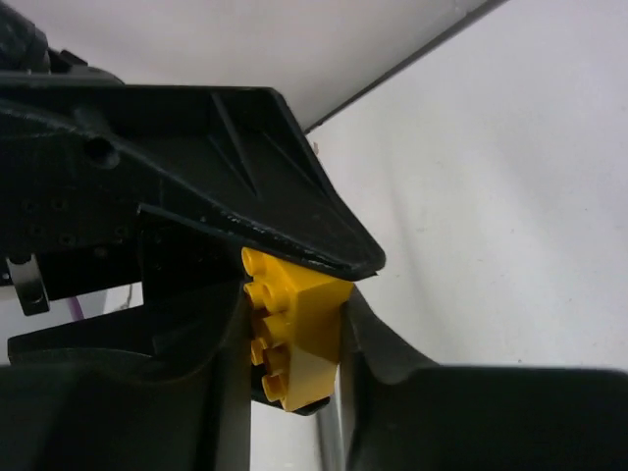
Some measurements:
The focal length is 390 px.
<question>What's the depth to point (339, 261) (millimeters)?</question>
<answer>104</answer>
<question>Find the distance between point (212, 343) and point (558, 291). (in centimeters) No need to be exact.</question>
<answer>38</answer>
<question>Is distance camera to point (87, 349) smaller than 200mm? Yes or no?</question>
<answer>Yes.</answer>
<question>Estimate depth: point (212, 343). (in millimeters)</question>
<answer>87</answer>
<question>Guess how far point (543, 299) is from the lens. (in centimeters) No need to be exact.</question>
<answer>37</answer>
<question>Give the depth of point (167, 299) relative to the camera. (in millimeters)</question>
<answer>173</answer>
